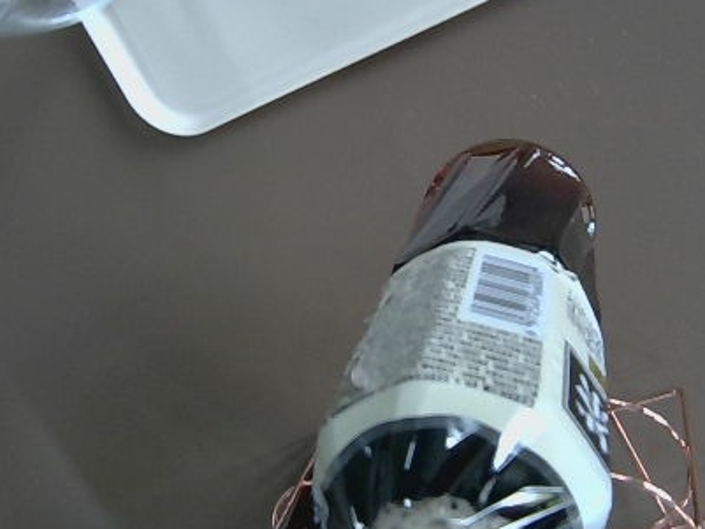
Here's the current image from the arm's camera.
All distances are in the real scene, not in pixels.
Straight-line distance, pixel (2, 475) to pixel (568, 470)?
58.6 centimetres
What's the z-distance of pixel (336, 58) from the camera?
42.6 centimetres
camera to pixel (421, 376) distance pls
17.3 centimetres
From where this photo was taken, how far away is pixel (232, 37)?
43.6 centimetres
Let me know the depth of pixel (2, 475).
64.3 centimetres
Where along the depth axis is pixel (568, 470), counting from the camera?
16.4 centimetres
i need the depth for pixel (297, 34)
42.7 centimetres
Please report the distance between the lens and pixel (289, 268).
50.0 centimetres
